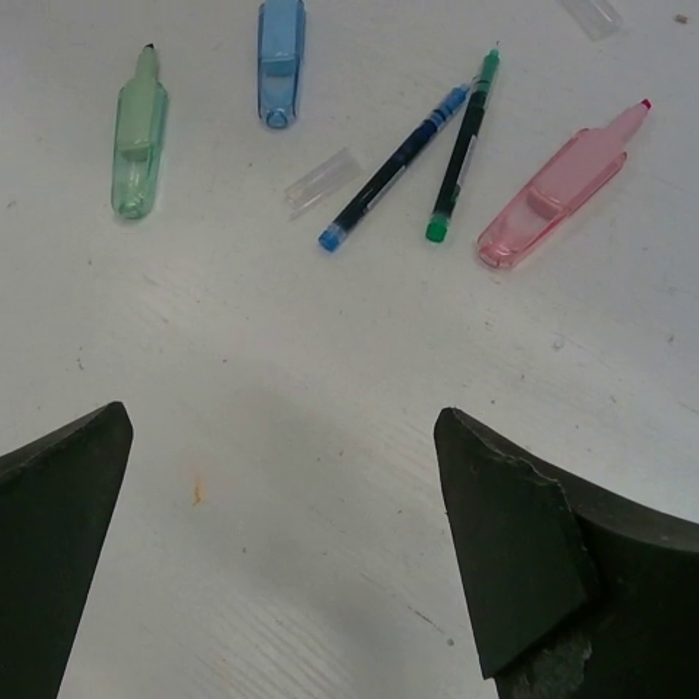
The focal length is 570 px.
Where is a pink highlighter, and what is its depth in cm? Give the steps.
Position in the image: (593, 156)
Endpoints: (547, 162), (586, 200)
Apparent span = sqrt((586 - 547)^2 + (200 - 162)^2) = 54 px
Real span ≈ 2.5 cm
Depth = focal length * real span / apparent span = 570 * 2.5 / 54 = 26.4 cm
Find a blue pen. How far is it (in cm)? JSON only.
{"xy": [338, 232], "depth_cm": 27.8}
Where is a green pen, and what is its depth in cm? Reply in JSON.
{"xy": [447, 195], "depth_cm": 27.4}
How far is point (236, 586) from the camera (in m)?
0.24
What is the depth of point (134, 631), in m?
0.24
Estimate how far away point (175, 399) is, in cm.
26.9
